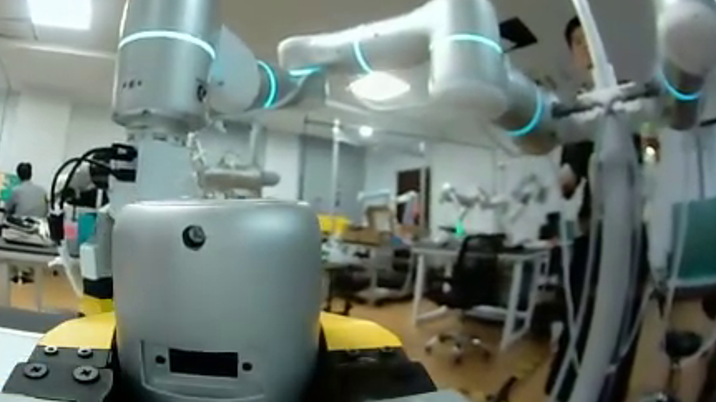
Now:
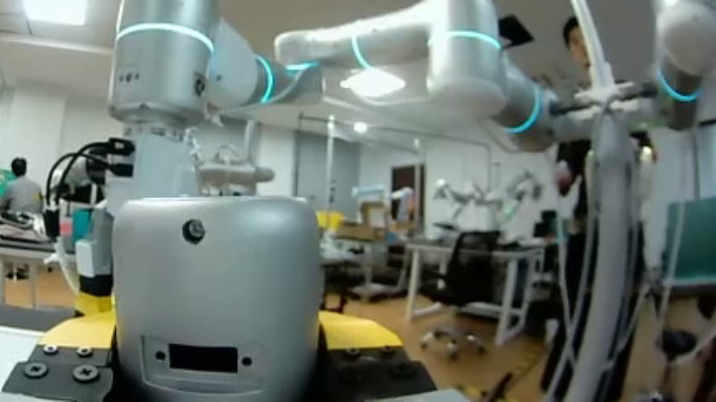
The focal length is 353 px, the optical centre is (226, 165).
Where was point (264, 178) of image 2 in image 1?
[270, 182]
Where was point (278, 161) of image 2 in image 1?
[283, 166]
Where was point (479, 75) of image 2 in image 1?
[481, 78]
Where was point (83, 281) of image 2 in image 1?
[87, 284]
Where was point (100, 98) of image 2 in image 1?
[104, 104]
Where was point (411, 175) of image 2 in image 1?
[416, 178]
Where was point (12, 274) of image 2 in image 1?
[17, 278]
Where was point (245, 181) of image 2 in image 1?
[250, 185]
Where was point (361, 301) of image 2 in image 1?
[366, 305]
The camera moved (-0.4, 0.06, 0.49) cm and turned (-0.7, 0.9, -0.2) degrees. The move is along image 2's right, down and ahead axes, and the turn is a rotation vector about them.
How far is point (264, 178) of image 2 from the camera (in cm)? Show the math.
In image 1: (270, 182)
Lens distortion: small
Corrected for the turn = (270, 182) rotated by (0.7, -0.9, 0.2) degrees = (264, 178)
Shift in x = 264 − 264 = 0 px, too small to triangulate
Depth by eye ≈ 200.5 cm
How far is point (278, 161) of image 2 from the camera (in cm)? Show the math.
In image 1: (283, 166)
Lens distortion: small
Corrected for the turn = (283, 166) rotated by (0.7, -0.9, 0.2) degrees = (277, 162)
Shift in x = 277 − 278 = -1 px, too small to triangulate
Depth by eye ≈ 473.7 cm
